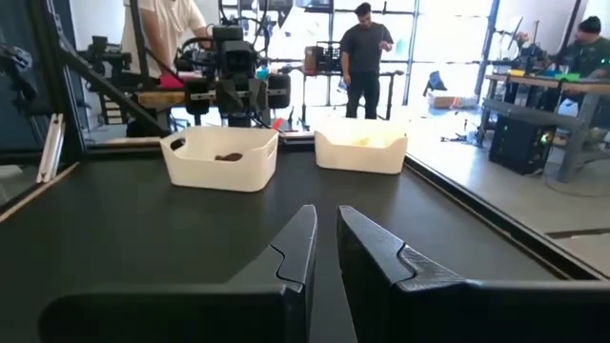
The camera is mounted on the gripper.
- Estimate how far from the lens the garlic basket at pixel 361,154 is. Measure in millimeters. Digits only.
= 656
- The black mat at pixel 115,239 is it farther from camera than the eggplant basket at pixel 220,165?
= No.
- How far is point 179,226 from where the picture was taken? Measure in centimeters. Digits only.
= 45.0
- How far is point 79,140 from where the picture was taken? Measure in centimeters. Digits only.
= 67.9
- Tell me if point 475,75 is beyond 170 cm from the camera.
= Yes.
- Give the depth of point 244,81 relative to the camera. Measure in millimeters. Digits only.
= 534
